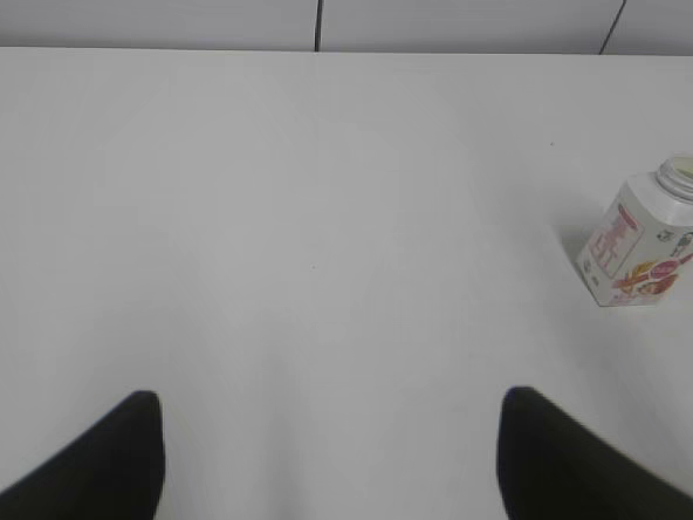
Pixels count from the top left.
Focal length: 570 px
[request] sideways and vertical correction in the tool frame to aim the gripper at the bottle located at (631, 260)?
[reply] Right 19.5 centimeters, then down 5.6 centimeters.
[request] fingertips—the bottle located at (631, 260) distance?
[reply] ~32.1 centimeters.
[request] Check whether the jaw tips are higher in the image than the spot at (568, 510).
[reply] Yes.
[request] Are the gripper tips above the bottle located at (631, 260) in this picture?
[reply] No.
